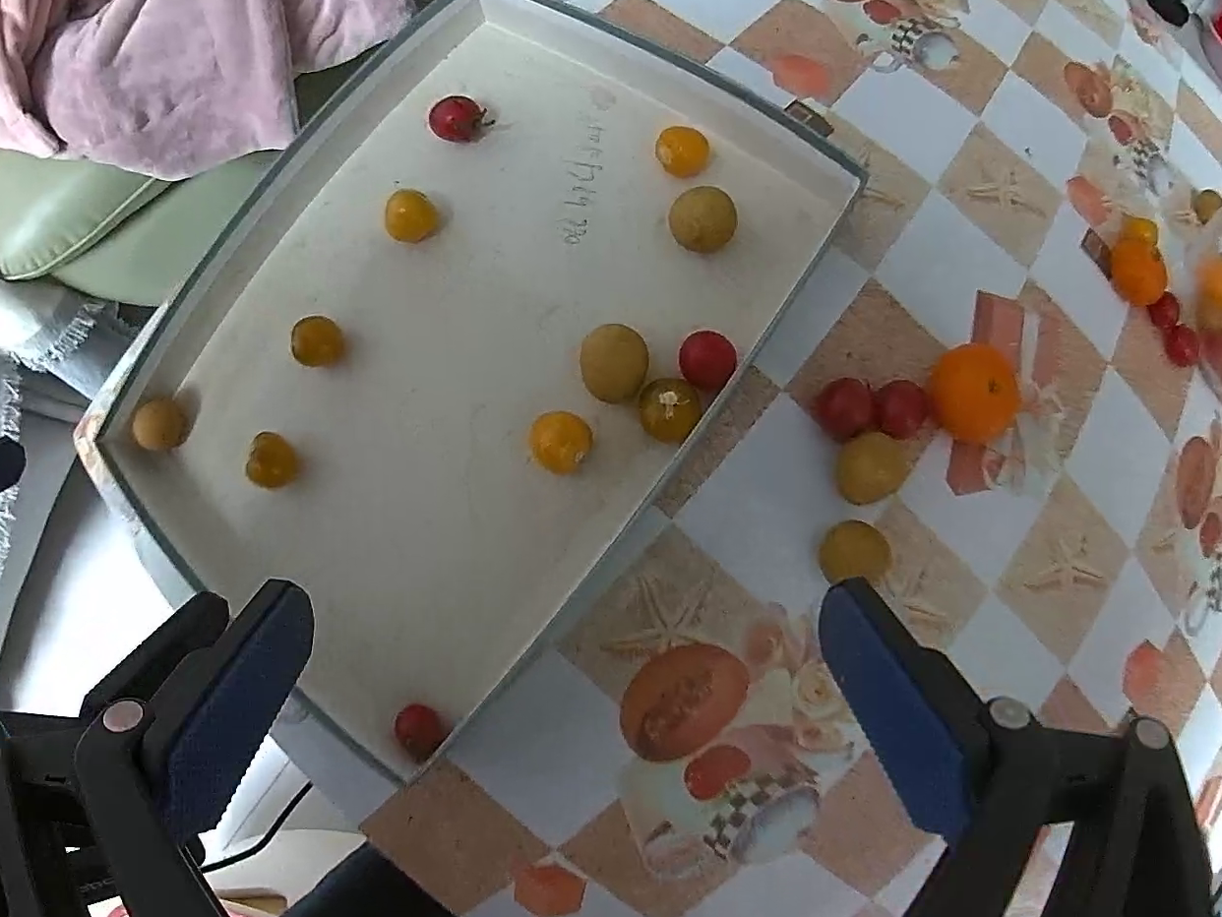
Query: For someone behind the camera facing the same way, is the large orange at [974, 392] on their left-hand side?
Result: no
Query: If the robot clears objects from right to left in the image, which does it pick first, the large orange at [974, 392] or the round brownish-yellow fruit at [614, 356]?
Result: the large orange
